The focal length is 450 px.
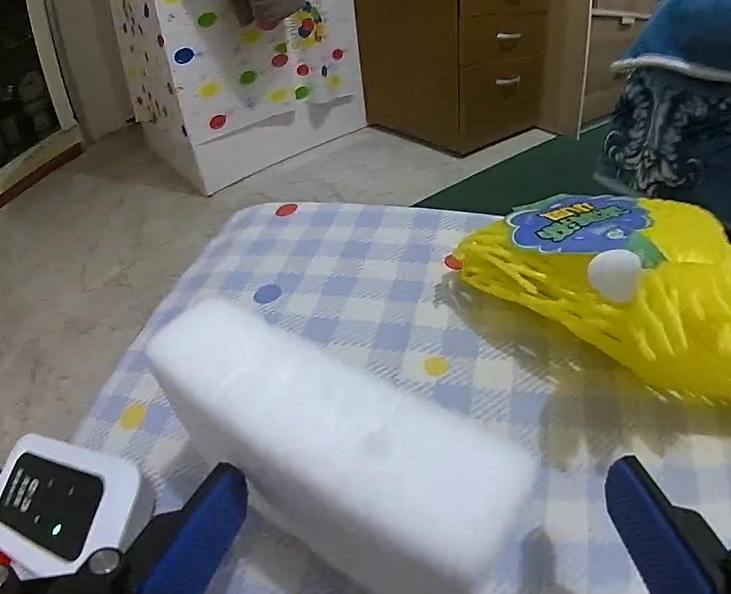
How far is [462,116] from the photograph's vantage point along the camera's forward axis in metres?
1.182

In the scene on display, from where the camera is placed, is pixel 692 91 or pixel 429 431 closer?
pixel 429 431

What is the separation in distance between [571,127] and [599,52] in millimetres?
290

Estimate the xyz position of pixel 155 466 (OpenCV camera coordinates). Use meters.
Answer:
(-0.089, 0.066, 0.161)

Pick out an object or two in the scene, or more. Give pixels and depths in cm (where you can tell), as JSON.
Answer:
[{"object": "white foam block", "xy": [340, 458], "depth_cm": 7.9}, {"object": "checked tablecloth", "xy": [573, 582], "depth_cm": 10.7}, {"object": "yellow net bag", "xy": [660, 319]}]

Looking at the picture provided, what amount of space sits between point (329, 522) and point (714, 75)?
38.6cm

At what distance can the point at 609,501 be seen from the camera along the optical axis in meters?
0.095

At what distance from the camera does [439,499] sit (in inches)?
2.77

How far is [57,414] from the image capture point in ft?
2.476

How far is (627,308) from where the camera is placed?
0.430 ft

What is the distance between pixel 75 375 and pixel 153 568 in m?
0.984

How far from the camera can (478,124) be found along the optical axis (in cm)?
123.0

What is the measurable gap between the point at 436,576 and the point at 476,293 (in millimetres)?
157

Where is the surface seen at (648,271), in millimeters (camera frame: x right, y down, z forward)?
(91, -11, 125)

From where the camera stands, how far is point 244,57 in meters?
1.122

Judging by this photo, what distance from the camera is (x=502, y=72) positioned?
1155mm

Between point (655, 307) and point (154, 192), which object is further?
point (154, 192)

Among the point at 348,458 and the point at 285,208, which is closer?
the point at 348,458
